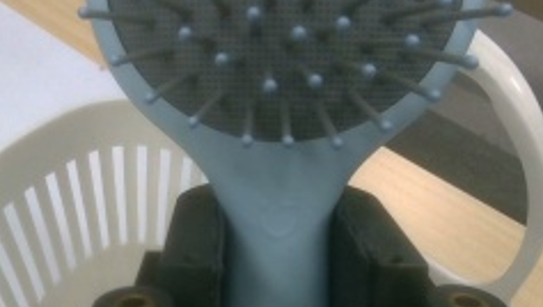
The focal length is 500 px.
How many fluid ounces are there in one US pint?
16 fluid ounces

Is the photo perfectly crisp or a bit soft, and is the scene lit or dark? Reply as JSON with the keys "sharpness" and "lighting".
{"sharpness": "a bit soft", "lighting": "lit"}

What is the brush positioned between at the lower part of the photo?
The brush's handle is between two dark gripper fingers.

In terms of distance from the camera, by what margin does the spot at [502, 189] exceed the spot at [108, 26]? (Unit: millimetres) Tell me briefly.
Approximately 1301mm.

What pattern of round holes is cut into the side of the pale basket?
The holes aren't round; they're long narrow slots.

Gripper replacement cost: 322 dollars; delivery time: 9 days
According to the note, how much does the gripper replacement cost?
The gripper replacement costs 322 dollars.

